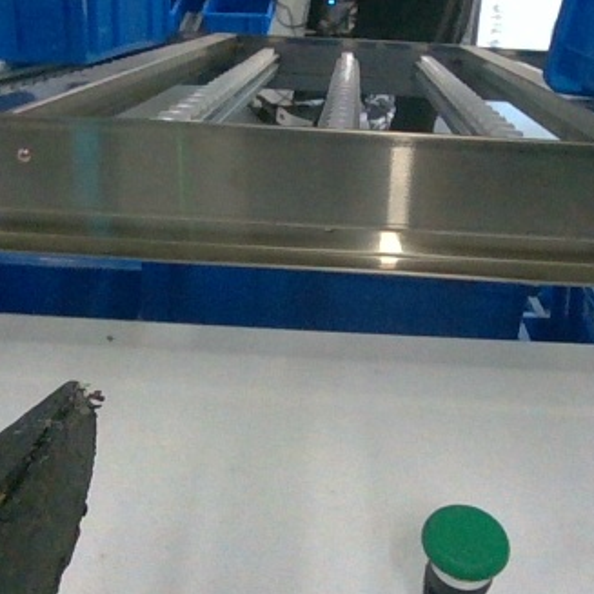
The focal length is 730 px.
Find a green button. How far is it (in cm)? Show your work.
Location: (464, 538)
Edge pixels: (424, 543), (509, 543)
Apparent span = 509 - 424 = 85 px
Physical span ≈ 3.7 cm
Depth = focal length * physical span / apparent span = 730 * 3.7 / 85 = 31.8 cm
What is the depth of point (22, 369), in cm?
51.8
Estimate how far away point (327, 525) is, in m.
0.410
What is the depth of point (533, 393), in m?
0.522
